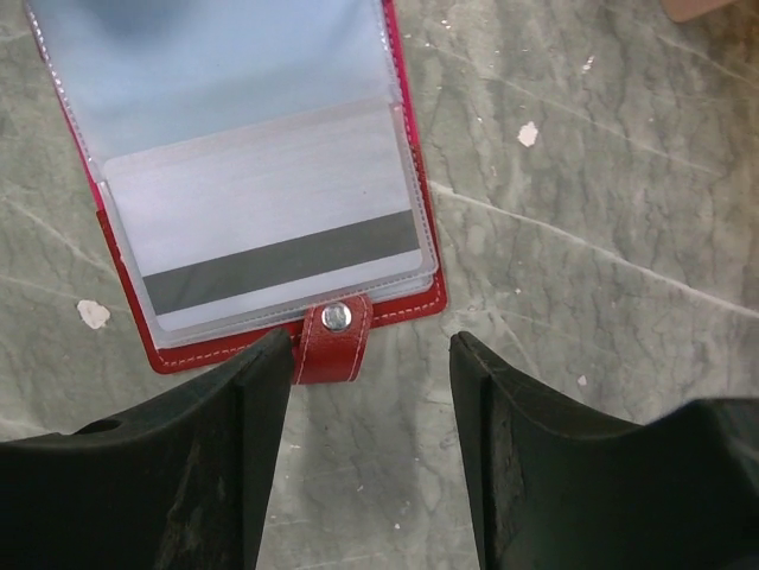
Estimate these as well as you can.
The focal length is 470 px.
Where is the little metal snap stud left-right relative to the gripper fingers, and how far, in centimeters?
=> 1.4 centimeters to the left.
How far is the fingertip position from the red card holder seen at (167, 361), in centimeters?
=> About 7.2 centimeters.
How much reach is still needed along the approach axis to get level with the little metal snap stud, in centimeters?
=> About 0.6 centimeters.
